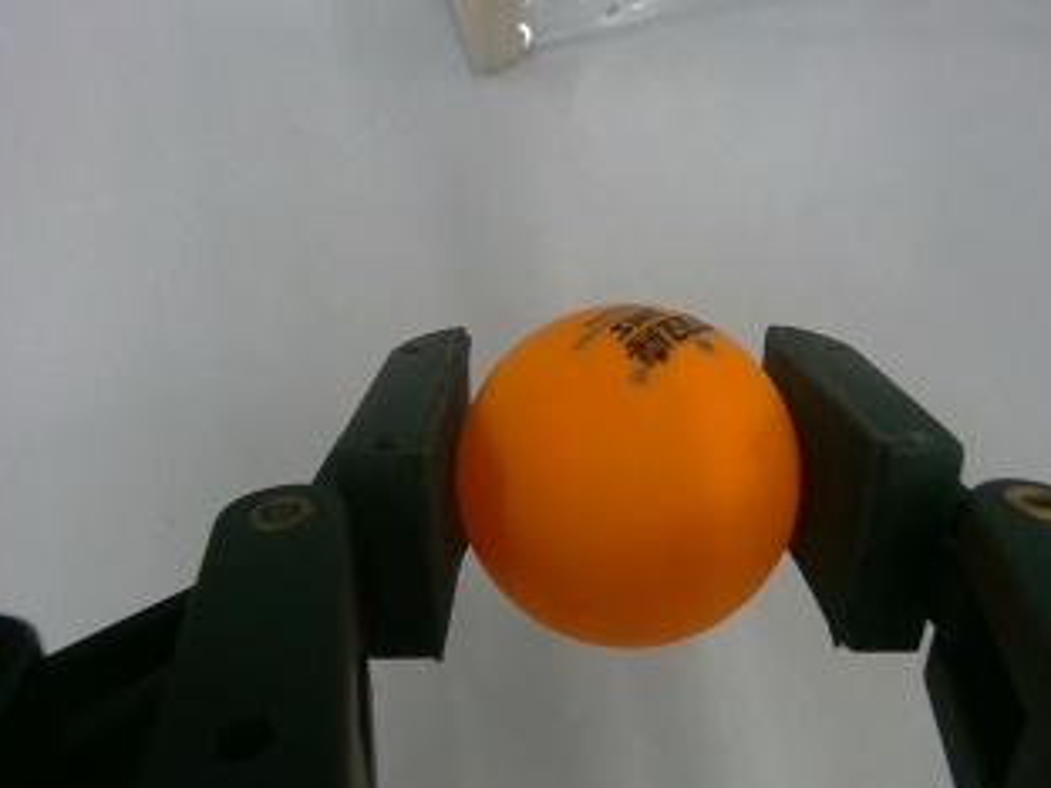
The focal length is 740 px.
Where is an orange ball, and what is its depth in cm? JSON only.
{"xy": [628, 476], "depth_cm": 8.0}
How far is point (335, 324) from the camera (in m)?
0.173
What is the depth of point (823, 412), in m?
0.085
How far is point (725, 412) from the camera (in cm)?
8.3
